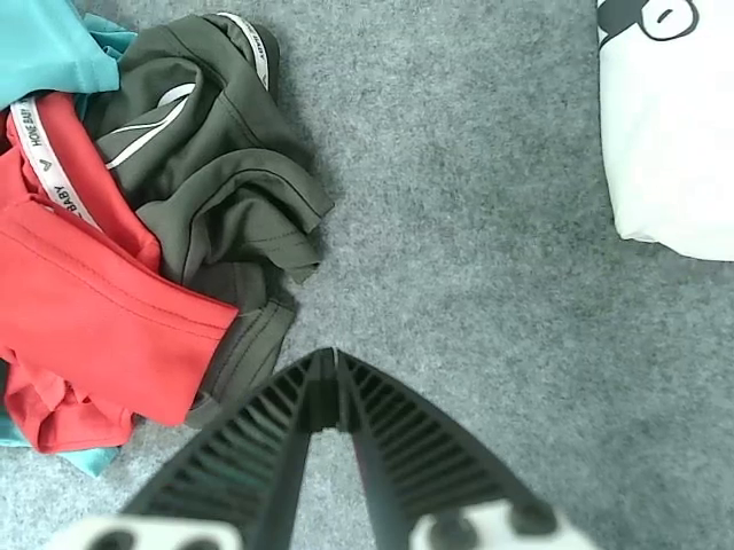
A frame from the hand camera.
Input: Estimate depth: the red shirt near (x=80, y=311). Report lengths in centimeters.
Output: 19.4
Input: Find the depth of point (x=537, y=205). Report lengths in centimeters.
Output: 24.2
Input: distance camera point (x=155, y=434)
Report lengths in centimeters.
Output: 26.2
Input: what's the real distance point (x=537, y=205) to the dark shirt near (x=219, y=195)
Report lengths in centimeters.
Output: 14.3
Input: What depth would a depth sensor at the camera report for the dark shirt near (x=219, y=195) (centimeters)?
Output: 21.5
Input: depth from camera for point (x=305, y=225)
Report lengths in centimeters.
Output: 23.1
